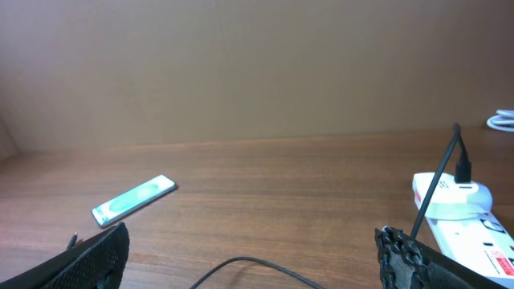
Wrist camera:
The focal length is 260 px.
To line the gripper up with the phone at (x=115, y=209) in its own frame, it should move 249 mm left and 225 mm down.
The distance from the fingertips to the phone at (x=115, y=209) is 448 mm.
